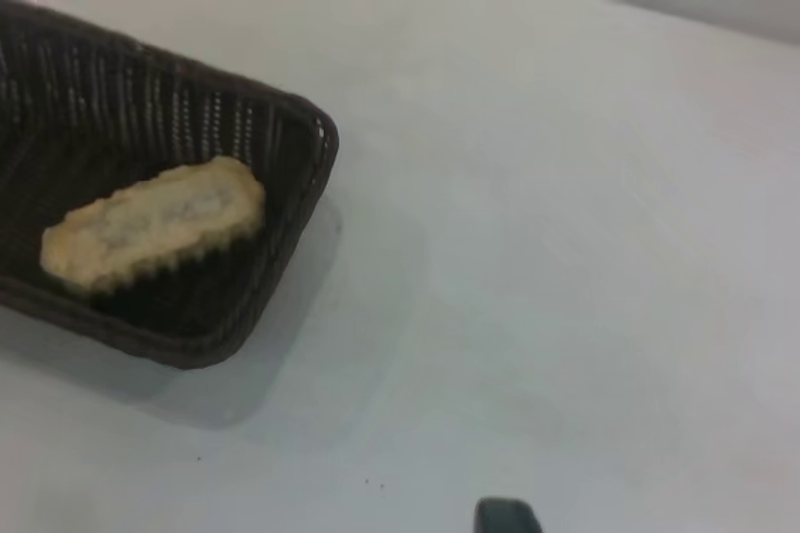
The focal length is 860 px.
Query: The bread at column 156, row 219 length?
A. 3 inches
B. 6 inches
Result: B
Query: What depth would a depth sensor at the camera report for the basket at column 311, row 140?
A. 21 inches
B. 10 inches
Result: A
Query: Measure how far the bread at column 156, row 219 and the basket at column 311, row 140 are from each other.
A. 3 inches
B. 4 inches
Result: B
